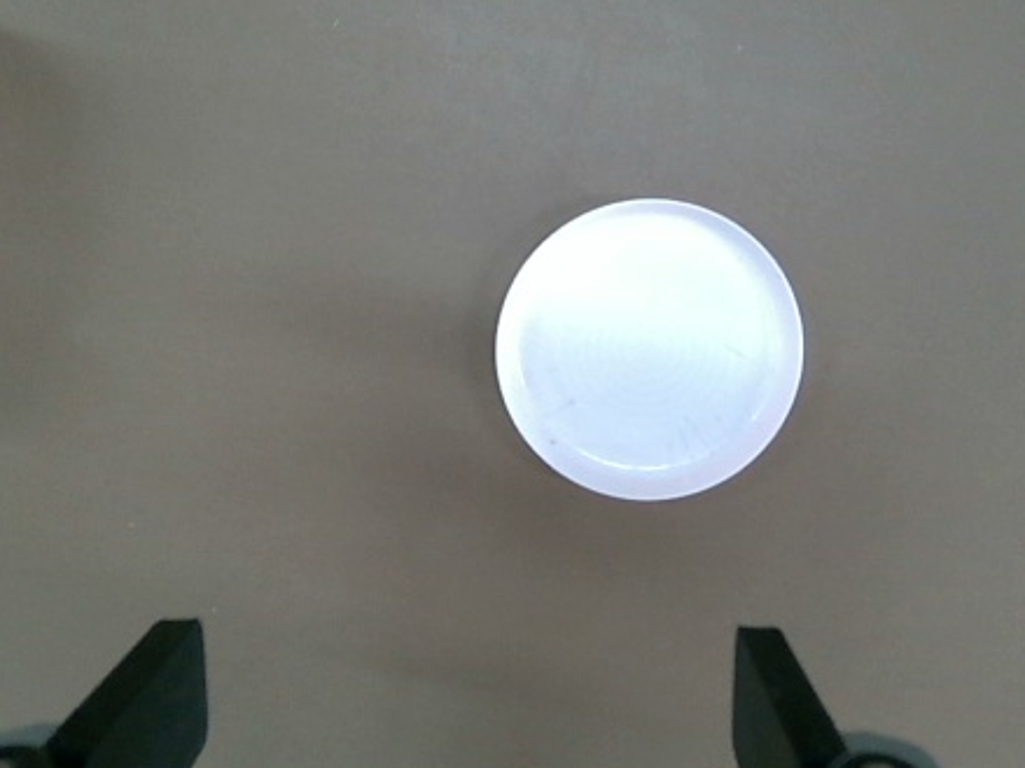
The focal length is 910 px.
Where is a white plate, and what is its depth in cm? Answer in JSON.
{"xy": [650, 332], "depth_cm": 55.7}
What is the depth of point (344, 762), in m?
0.614
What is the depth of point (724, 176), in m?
0.547
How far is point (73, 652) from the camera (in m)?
0.609
